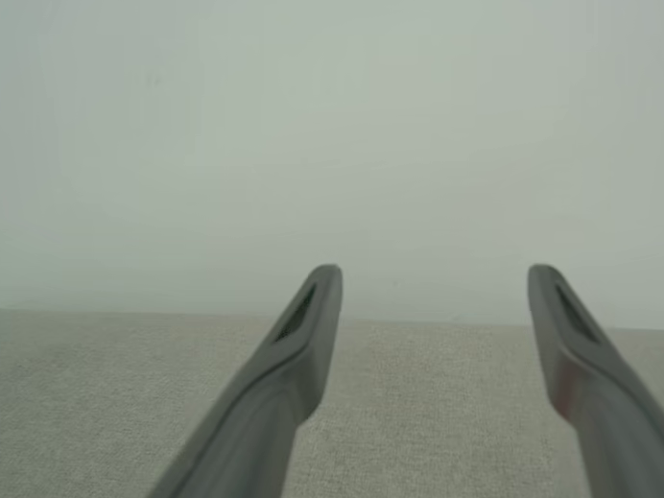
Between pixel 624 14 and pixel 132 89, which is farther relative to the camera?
pixel 132 89

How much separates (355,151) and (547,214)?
277mm

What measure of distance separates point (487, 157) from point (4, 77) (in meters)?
0.70

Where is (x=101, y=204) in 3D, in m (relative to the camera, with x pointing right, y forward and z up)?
(-0.344, 0.781, 0.069)

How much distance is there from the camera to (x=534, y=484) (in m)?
0.28

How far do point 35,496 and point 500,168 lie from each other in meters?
0.56

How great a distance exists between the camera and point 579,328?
0.08 meters

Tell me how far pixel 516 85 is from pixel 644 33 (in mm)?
164

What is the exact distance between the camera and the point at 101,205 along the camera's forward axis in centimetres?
78.1

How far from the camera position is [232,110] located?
26.52 inches

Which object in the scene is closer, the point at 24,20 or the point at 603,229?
the point at 603,229

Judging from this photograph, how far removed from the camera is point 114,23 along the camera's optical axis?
684 millimetres

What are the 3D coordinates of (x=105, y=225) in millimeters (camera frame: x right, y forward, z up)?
(-343, 791, 37)

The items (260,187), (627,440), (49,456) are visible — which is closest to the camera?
(627,440)

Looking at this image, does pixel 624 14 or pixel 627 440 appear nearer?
pixel 627 440

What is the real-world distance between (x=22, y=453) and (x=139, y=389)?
88mm

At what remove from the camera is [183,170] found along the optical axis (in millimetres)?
722

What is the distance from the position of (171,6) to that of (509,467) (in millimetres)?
671

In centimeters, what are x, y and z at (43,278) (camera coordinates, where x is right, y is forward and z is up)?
(-46.8, 86.3, -4.7)

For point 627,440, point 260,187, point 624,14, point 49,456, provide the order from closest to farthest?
point 627,440 → point 49,456 → point 624,14 → point 260,187

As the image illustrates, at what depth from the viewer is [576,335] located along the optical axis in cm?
7.8

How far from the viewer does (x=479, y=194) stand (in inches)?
24.19

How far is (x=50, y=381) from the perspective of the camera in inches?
18.10
